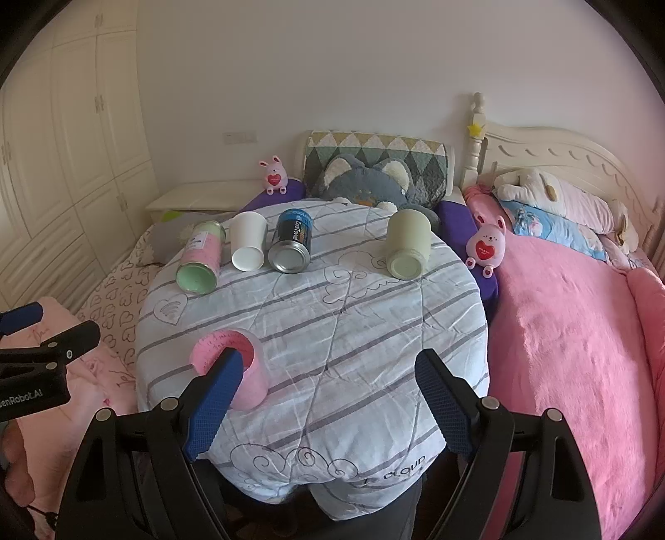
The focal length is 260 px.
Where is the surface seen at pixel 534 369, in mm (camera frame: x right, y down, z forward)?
(442, 182, 393)

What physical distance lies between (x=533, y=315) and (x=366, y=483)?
576mm

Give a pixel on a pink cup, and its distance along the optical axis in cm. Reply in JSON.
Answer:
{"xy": [253, 385], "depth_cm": 21.0}

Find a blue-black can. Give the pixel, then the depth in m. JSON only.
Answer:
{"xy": [292, 241], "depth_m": 0.360}

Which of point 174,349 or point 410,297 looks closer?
point 174,349

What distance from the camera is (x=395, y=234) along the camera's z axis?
37.1cm

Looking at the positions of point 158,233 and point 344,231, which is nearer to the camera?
point 344,231

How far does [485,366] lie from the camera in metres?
0.28

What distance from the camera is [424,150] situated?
3.171 feet

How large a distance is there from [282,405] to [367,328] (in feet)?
0.45

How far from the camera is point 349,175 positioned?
96.8 centimetres

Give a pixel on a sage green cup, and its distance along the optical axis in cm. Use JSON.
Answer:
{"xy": [406, 248], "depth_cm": 34.3}

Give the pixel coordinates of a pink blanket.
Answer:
(560,332)

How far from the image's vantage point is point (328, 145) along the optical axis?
1.05 metres

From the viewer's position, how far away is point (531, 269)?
612mm

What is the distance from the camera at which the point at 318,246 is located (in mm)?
447

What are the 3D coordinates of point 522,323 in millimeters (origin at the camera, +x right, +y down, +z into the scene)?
(475, 95, 487)

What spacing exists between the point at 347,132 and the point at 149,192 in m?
1.62

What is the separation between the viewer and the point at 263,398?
236 mm

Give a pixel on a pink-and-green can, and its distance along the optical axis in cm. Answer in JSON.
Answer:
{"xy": [200, 258], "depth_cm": 33.0}

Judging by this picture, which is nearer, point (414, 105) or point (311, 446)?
point (311, 446)

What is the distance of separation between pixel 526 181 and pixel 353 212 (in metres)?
0.91

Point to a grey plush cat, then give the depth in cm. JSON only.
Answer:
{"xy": [365, 178], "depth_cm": 94.4}
